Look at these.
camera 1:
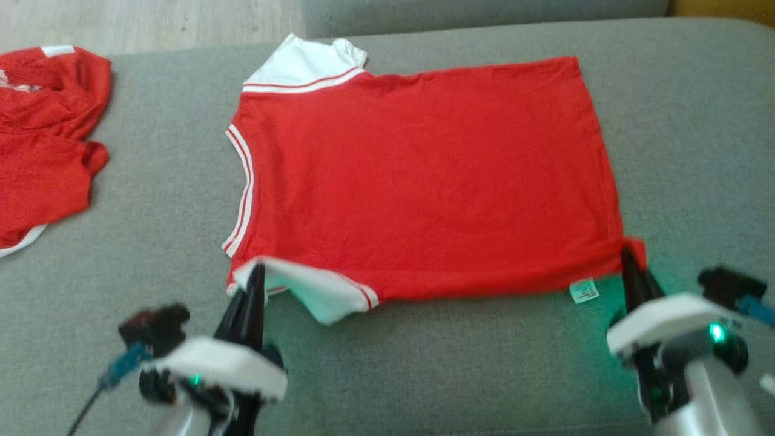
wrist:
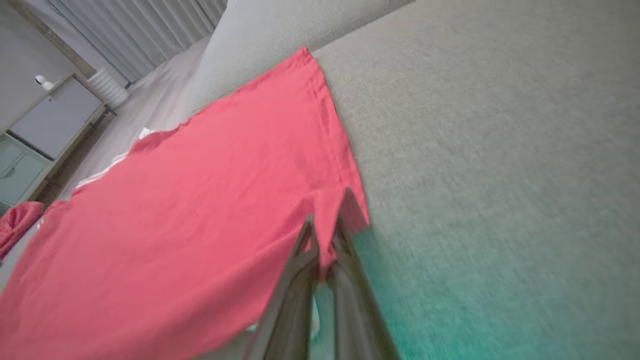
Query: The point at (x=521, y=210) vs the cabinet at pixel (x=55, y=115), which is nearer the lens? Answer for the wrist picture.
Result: the point at (x=521, y=210)
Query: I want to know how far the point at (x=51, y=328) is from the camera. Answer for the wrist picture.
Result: 18.0 centimeters
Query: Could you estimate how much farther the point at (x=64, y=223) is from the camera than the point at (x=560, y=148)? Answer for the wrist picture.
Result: 17.4 centimeters
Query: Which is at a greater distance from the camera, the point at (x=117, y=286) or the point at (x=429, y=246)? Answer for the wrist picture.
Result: the point at (x=117, y=286)
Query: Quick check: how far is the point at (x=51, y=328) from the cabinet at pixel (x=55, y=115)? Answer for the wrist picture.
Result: 269.4 centimeters
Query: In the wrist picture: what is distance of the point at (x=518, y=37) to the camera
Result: 17.6 centimeters
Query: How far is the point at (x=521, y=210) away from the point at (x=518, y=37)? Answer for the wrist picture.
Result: 15.2 centimeters
